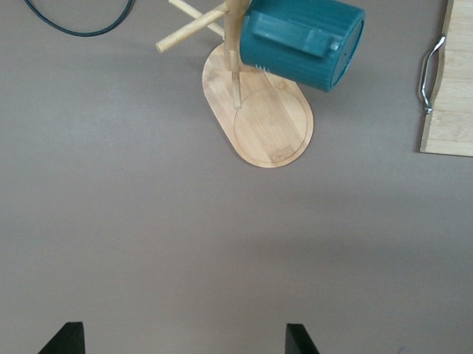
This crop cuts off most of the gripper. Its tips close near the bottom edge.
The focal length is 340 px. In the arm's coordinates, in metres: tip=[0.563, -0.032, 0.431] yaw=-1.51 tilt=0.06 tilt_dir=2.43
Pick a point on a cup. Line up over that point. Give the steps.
Cup: pixel (299, 41)
Going straight down, the gripper lands at: (211, 217)
Error right in the image ≈ 0.090 m
Error up in the image ≈ 0.192 m
Image right, in the arm's axes = (cos(yaw), sin(yaw)) = (cos(-1.51), sin(-1.51)) = (0.061, -0.998)
Image up, in the arm's axes = (-sin(yaw), cos(yaw)) = (0.998, 0.061)
Move = error right × image right + error up × image up = 0.090 × (0.061, -0.998) + 0.192 × (0.998, 0.061) = (0.197, -0.078) m
Goal = tip + move = (0.563, -0.032) + (0.197, -0.078) = (0.760, -0.110) m
Length of the move = √(0.197² + (-0.078)²) = 0.212 m
Lined up before the move (within 0.02 m)? 0.212 ≥ 0.02, so no
